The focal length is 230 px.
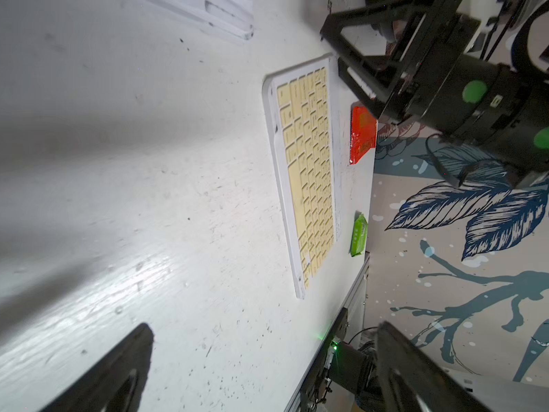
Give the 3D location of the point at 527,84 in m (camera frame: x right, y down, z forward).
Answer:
(0.189, -0.086, 0.182)

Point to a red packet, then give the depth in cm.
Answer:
(362,134), 38.2 cm

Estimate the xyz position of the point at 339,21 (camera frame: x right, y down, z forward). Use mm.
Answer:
(52, -138, 185)

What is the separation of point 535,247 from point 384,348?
594 millimetres

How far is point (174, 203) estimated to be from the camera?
132mm

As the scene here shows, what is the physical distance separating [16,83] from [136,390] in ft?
0.35

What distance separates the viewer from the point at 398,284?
0.66m

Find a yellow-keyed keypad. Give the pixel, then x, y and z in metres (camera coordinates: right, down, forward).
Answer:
(307, 178), at (0.038, -0.030, 0.271)

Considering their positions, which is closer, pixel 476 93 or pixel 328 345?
pixel 476 93

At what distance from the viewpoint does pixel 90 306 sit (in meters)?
0.10

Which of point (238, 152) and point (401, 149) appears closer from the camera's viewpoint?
point (238, 152)

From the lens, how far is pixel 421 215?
22.55 inches

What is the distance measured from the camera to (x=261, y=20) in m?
0.17

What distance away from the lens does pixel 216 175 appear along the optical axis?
0.507 feet

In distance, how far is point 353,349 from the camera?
42.9 centimetres

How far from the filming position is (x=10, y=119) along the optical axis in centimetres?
7.4

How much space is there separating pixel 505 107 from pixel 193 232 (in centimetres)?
24.7

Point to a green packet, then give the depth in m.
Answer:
(359,235), 0.475 m

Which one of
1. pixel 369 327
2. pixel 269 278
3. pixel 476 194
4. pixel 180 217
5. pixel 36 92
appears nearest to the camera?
pixel 36 92

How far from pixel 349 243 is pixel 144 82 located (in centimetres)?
44.2
